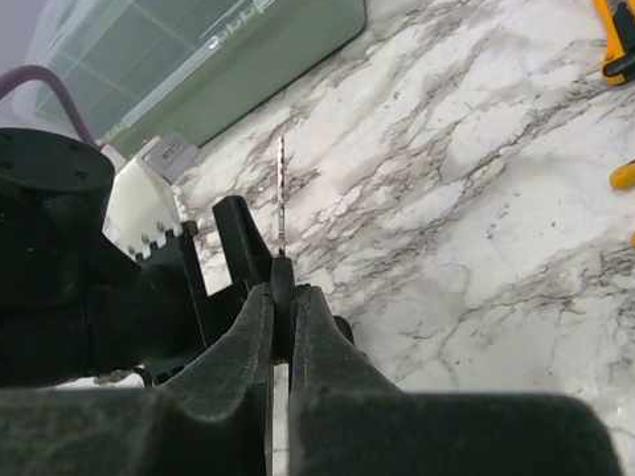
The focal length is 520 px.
Question: Give the depth of the spot at (254, 173) relative to the camera. Tell me briefly.
Answer: In camera coordinates, the spot at (254, 173) has a depth of 596 millimeters.

Question: Give the depth of the spot at (248, 134) relative to the camera. Tell me briefly.
Answer: In camera coordinates, the spot at (248, 134) has a depth of 637 millimeters.

Question: Give the depth of the spot at (627, 25) relative to the camera. Tell me briefly.
Answer: In camera coordinates, the spot at (627, 25) has a depth of 325 millimeters.

Question: Give the depth of the spot at (441, 134) relative to the camera. Tell me briefly.
Answer: In camera coordinates, the spot at (441, 134) has a depth of 427 millimeters.

Question: Give the depth of the spot at (463, 229) relative to the camera. Tell me briefly.
Answer: In camera coordinates, the spot at (463, 229) has a depth of 383 millimeters.

Question: Give the depth of the spot at (420, 460) relative to the camera. Tell me briefly.
Answer: In camera coordinates, the spot at (420, 460) has a depth of 31 millimeters.

Question: Range to the spot at (586, 5)? Tell me briefly.
Answer: The distance between the lens and the spot at (586, 5) is 371 millimeters.

